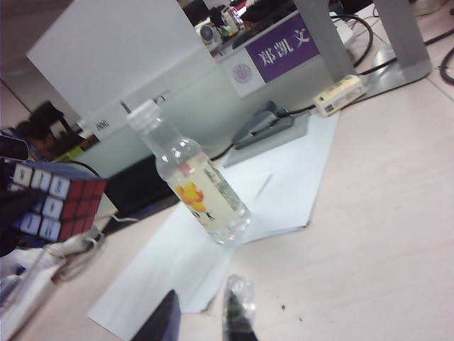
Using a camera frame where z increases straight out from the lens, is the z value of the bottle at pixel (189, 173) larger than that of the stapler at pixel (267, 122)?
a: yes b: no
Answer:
b: no
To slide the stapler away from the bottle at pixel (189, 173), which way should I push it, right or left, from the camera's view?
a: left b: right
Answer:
b: right
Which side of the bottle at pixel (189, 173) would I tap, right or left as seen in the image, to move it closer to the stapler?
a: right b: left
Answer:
b: left
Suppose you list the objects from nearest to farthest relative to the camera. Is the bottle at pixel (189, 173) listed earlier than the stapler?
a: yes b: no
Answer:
a: yes
